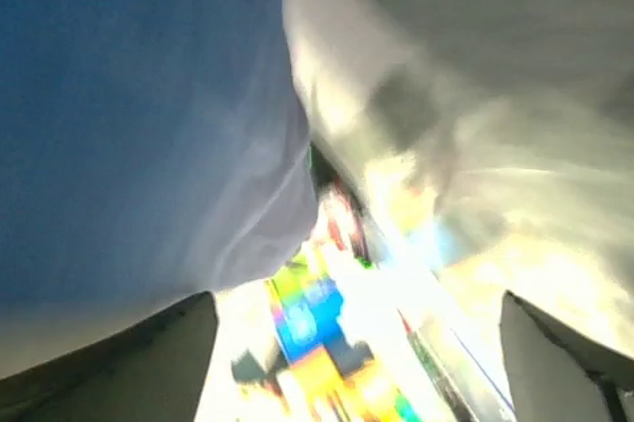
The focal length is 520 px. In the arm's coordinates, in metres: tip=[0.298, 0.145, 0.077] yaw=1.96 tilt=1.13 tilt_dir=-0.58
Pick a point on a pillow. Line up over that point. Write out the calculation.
Pillow: at (536, 58)
Where the gripper would land: (544, 196)
Error right in the picture ≈ -0.025 m
Error up in the picture ≈ 0.041 m
Picture right, in the arm's axes = (cos(yaw), sin(yaw)) = (cos(1.96), sin(1.96)) = (-0.379, 0.925)
Picture up, in the arm's axes = (-sin(yaw), cos(yaw)) = (-0.925, -0.379)
Move = error right * picture right + error up * picture up = -0.025 * (-0.379, 0.925) + 0.041 * (-0.925, -0.379) = (-0.028, -0.039) m
New position = tip + move = (0.298, 0.145) + (-0.028, -0.039) = (0.270, 0.106) m
Distance to move = sqrt((-0.028)^2 + (-0.039)^2) = 0.048 m
Lined up before the move (within 0.02 m)? 0.048 >= 0.02, so no
